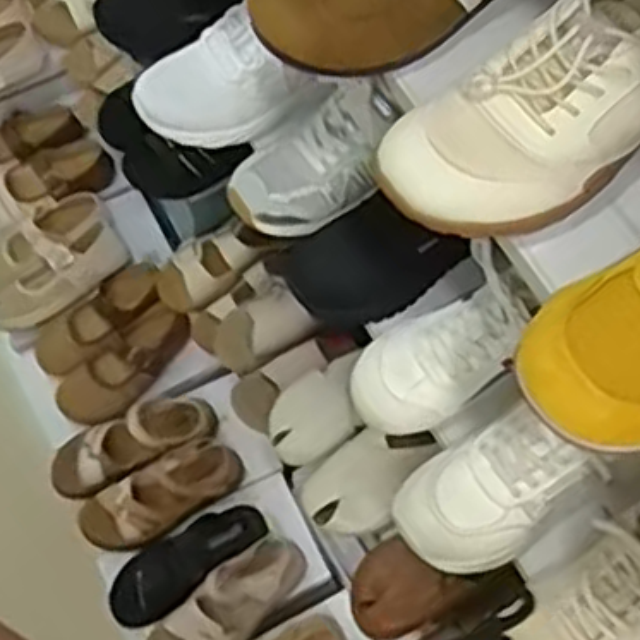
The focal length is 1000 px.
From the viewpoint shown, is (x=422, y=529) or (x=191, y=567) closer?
(x=422, y=529)

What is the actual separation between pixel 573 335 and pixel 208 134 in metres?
0.558

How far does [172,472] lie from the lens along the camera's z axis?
151.3 centimetres

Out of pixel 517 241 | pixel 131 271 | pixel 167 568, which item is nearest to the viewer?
pixel 517 241

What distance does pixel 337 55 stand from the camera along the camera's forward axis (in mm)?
569

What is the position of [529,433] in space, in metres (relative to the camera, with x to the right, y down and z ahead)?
(0.159, 0.086, 0.758)

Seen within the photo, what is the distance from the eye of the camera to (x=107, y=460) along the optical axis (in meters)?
1.498

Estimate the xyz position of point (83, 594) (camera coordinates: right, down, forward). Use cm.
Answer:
(-38.0, 44.0, 162.2)

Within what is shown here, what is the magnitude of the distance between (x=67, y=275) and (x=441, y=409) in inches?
37.56

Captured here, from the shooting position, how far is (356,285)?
0.859 m

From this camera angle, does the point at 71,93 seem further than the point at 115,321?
Yes

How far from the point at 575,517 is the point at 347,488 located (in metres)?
0.357

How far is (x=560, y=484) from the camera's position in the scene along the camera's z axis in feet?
2.531

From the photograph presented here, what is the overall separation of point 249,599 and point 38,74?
96.1cm

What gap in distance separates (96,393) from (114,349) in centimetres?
7.5

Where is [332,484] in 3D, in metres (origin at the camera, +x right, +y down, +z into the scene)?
(0.014, 0.186, 1.135)

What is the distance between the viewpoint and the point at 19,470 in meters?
1.676

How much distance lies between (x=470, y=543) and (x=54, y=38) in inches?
51.99

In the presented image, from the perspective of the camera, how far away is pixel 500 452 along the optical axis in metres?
0.763

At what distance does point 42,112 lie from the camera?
176.7 centimetres

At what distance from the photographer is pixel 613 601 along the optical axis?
2.376ft

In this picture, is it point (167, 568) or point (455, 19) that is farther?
point (167, 568)

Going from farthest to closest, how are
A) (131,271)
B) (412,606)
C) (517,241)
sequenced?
(131,271) > (412,606) > (517,241)
